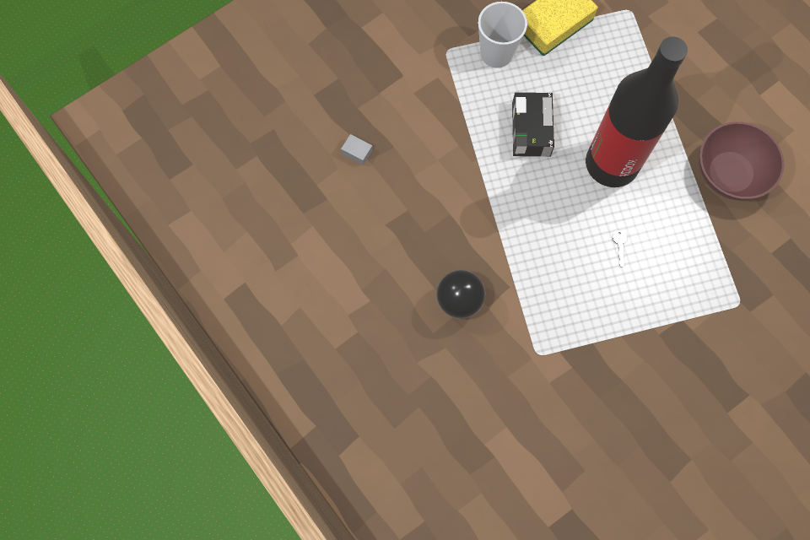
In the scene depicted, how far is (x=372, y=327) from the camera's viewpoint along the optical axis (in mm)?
1223

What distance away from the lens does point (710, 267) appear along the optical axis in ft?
4.10

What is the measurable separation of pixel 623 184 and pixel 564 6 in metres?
0.28

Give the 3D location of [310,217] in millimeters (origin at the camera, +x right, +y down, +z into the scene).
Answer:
(-130, -72, 1269)

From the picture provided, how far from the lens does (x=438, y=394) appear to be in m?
1.20

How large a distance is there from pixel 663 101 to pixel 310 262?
19.53 inches

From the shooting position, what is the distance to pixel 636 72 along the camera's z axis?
1099 millimetres

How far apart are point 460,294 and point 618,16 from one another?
0.51m

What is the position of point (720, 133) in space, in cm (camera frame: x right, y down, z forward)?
(43.4, -18.8, 127.7)

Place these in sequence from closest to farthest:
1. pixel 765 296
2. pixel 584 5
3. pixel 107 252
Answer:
1. pixel 107 252
2. pixel 765 296
3. pixel 584 5

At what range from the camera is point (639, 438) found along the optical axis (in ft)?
3.88

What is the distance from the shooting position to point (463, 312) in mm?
1182

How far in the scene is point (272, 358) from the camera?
1210 millimetres

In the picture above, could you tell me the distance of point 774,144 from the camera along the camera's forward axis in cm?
125.9

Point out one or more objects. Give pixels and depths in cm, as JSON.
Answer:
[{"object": "key", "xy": [620, 242], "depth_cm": 125.6}, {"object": "bottle", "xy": [636, 118], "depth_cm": 110.0}]

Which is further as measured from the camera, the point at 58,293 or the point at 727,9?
the point at 58,293

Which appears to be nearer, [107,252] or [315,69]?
[107,252]

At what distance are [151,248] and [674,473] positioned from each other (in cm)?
74.4
